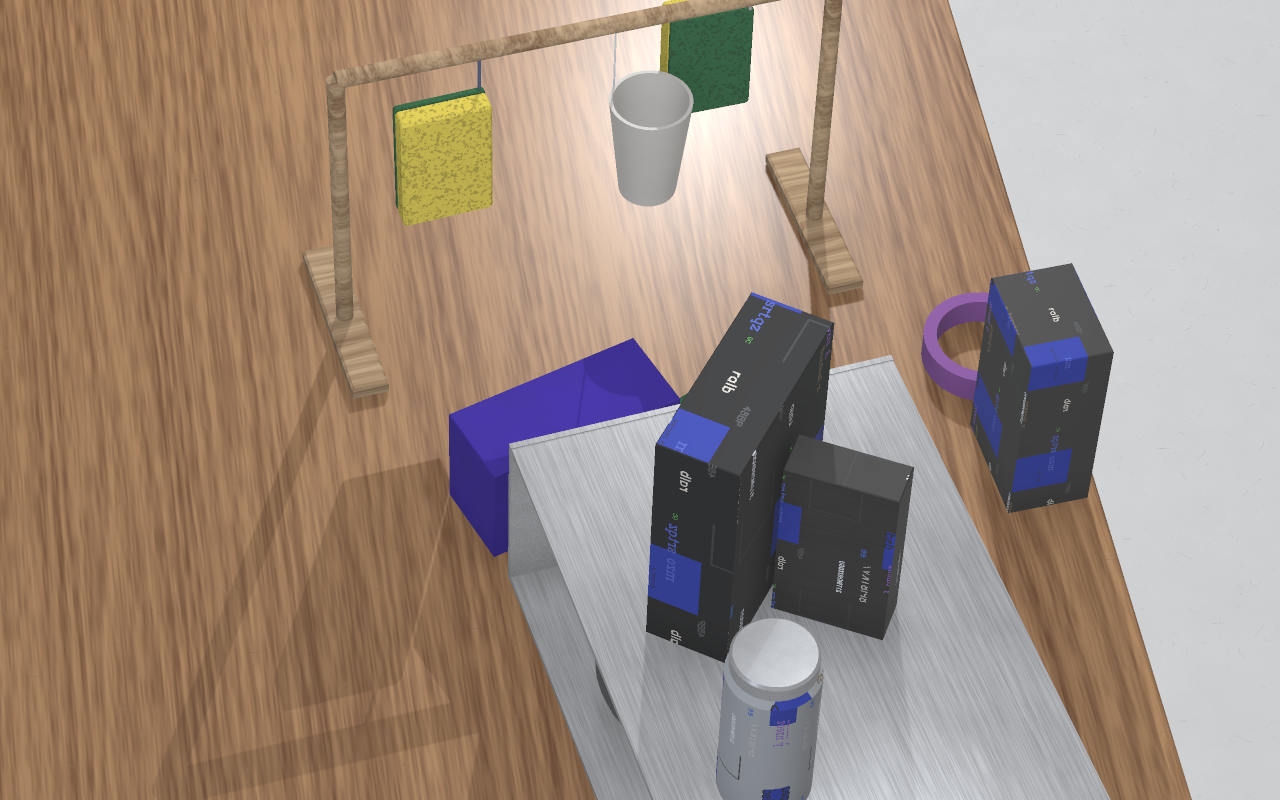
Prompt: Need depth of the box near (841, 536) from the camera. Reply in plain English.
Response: The camera is separated from the box near (841, 536) by 2.74 metres.

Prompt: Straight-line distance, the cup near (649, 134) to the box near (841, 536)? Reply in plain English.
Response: The segment joining the cup near (649, 134) and the box near (841, 536) has a length of 0.46 metres.

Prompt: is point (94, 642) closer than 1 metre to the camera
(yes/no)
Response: no

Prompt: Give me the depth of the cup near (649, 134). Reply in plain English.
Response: Relative to the camera, the cup near (649, 134) sits at a depth of 3.07 metres.

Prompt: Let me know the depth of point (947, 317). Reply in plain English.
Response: From the viewpoint of this photo, point (947, 317) is 3.21 metres away.

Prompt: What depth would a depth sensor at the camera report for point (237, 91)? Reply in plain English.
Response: Along the camera's viewing axis, point (237, 91) is 3.38 metres out.

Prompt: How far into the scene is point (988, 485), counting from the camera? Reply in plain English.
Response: Point (988, 485) is at a depth of 3.11 metres.

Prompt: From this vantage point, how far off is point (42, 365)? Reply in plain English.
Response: Point (42, 365) appears at a camera distance of 3.17 metres.

